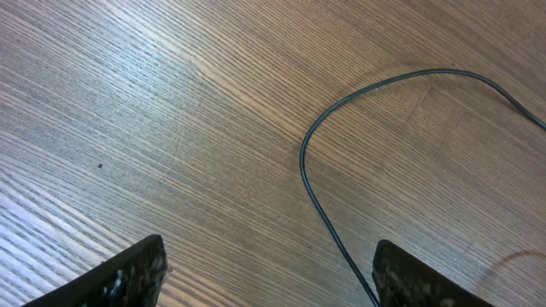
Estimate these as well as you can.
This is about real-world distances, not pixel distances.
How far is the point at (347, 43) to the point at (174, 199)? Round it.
about 17 centimeters
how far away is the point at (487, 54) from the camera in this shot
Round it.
about 23 centimeters
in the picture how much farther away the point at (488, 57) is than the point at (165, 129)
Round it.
about 4 centimeters
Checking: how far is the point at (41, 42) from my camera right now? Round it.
about 18 centimeters
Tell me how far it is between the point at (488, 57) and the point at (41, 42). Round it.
about 34 centimeters
